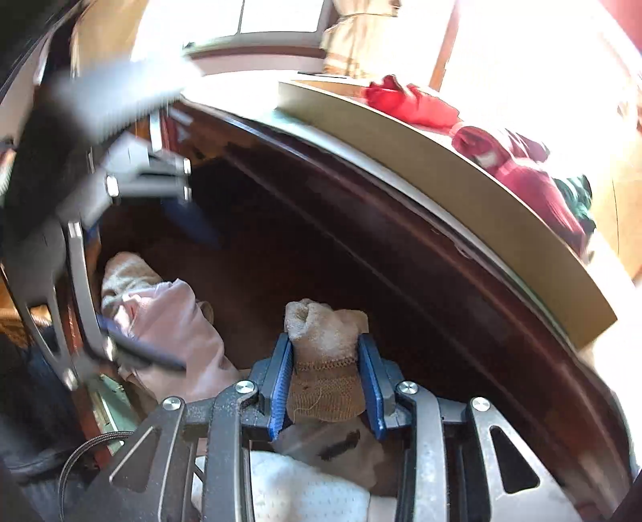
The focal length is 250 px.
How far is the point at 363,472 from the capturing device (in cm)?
11.6

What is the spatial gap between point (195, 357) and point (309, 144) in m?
0.16

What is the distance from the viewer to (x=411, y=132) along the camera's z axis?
0.344 ft

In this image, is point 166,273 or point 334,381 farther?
point 166,273

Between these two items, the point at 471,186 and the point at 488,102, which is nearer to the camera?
the point at 471,186

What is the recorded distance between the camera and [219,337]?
173 mm

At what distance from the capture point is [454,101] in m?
0.87

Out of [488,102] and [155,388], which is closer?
[155,388]

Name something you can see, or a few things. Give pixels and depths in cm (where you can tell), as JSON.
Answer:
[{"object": "shallow cardboard tray", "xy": [462, 189], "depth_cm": 9.7}, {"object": "open dark wooden drawer", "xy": [321, 257]}]

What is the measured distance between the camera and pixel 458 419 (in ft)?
0.20

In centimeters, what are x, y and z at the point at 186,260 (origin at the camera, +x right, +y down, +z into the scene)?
(-13.8, -1.7, 22.3)

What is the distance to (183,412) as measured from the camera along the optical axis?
0.06m

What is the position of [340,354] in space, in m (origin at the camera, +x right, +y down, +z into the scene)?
(0.008, 0.034, 0.107)

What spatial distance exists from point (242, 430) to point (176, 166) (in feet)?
0.60

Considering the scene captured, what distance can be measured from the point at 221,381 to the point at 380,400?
0.13 metres

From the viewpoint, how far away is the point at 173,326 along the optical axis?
0.16 m

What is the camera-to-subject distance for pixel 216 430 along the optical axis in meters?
0.05

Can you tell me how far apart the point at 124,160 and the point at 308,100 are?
139mm
